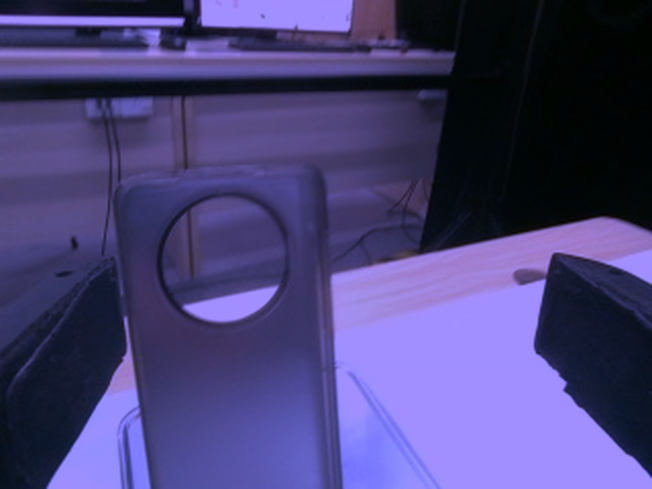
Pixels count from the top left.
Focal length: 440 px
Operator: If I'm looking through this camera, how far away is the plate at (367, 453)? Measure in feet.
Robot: 0.8
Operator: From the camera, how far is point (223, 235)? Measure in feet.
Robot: 5.6
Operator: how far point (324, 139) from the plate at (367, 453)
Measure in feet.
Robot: 4.7
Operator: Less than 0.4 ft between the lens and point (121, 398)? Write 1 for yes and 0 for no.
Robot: 0
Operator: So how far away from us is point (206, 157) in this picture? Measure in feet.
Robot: 4.5
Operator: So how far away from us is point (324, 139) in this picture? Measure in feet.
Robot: 5.2
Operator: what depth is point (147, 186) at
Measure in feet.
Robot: 0.5
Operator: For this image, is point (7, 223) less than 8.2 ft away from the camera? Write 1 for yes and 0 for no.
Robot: 1
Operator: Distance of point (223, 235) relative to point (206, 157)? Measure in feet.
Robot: 1.4
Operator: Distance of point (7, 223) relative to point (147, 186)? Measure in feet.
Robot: 4.1
